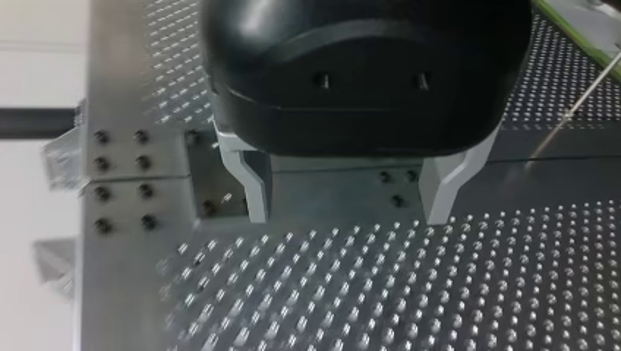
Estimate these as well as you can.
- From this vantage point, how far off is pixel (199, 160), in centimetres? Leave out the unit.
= 37.4
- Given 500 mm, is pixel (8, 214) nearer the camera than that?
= yes
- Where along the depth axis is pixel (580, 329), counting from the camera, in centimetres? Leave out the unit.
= 36.4
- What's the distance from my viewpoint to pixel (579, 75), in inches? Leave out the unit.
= 28.0
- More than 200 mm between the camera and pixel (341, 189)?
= yes
